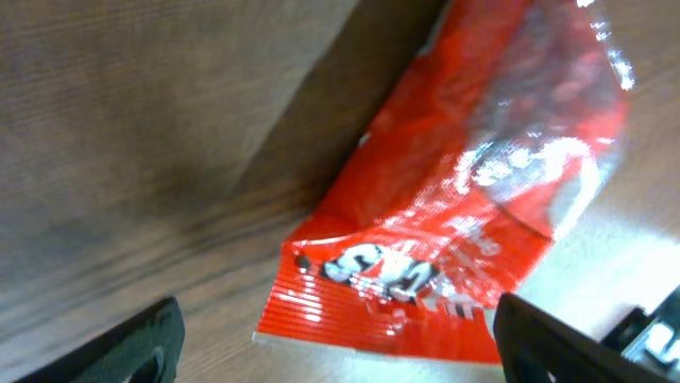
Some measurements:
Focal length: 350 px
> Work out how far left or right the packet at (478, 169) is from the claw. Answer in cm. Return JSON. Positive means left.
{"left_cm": -4.6}
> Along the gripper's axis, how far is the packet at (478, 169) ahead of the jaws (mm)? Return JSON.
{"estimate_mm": 35}
